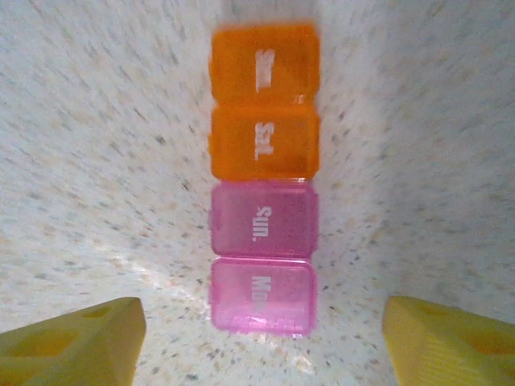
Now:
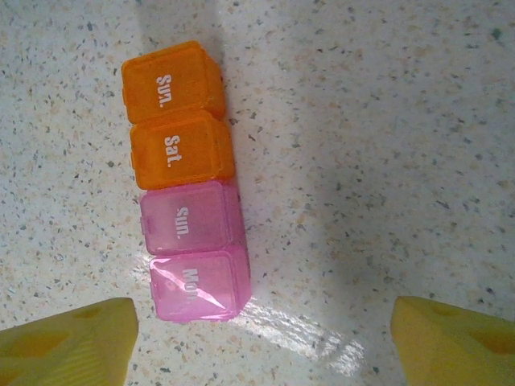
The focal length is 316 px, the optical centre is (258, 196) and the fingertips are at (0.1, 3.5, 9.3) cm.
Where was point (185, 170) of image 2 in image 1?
[275, 165]
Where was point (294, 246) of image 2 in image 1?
[362, 262]
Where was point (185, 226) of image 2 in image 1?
[264, 228]
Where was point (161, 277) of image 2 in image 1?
[224, 281]
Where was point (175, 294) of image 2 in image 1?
[238, 301]
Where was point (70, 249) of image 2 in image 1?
[92, 229]
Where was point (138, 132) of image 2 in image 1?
[221, 112]
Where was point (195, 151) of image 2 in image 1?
[291, 147]
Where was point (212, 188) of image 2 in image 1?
[304, 191]
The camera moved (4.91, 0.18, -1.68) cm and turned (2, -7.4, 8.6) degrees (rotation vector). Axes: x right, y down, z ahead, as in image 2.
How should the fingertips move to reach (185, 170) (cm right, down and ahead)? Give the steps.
Same point in image 1: (275, 165)
Lens distortion: small
Corrected for the turn = (275, 165) rotated by (-2, 7.4, -8.6) degrees = (312, 170)
Disparity in x = 312 - 185 = 127 px
Pixels from centre = 312 - 258 = 54 px
Depth = (focal length × move right - pixels from centre × move ahead) / disparity = (316 × 4.91 - 54 × (-1.68)) / 127 = (1551.56 - (-90.72)) / 127 = 1642.28 / 127 = 12.9 cm
Right of the camera = (x - centre x) × depth / focal length = (185 - 258) × 12.9 / 316 = -3.0 cm
Down from the camera = (y - centre y) × depth / focal length = (170 - 196) × 12.9 / 316 = -1.1 cm
From the fingertips = (right, down, depth) - fingertips = (-3.0, -1.1, 12.9) - (0.1, 3.5, 9.3) = (-3.1, -4.6, 3.6) cm
If I closed now, would that point be between the fingertips? no
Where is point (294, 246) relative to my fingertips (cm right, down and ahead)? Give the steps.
Same point in image 1: (362, 262)
Lens distortion: small
Corrected for the turn = (362, 262) rotated by (-2, 7.4, -8.6) degrees = (421, 257)
Disparity in x = 421 - 294 = 127 px
Pixels from centre = 421 - 258 = 163 px
Depth = (focal length × move right - pixels from centre × move ahead) / disparity = (316 × 4.91 - 163 × (-1.68)) / 127 = (1551.56 - (-273.84)) / 127 = 1825.4 / 127 = 14.4 cm
Right of the camera = (x - centre x) × depth / focal length = (294 - 258) × 14.4 / 316 = 1.6 cm
Down from the camera = (y - centre y) × depth / focal length = (246 - 196) × 14.4 / 316 = 2.3 cm
From the fingertips = (right, down, depth) - fingertips = (1.6, 2.3, 14.4) - (0.1, 3.5, 9.3) = (1.5, -1.2, 5.1) cm
If I closed now, would that point be between the fingertips? no
